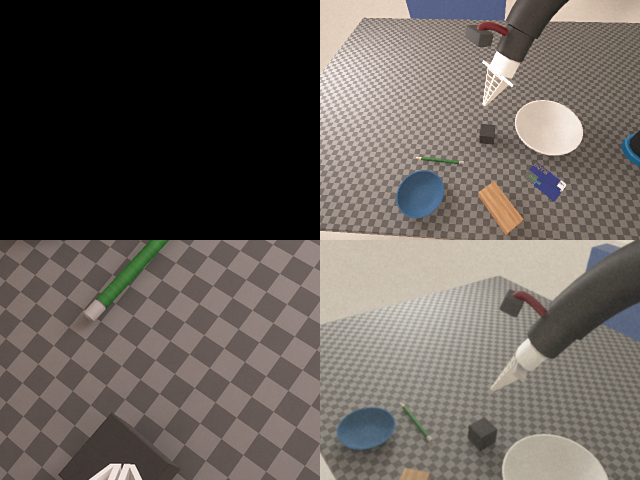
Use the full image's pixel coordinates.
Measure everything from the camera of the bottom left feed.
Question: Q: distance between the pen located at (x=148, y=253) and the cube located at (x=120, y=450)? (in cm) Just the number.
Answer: 12.7

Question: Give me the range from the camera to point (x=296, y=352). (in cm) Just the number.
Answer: 25.5

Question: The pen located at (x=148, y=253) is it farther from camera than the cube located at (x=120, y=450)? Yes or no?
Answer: Yes.

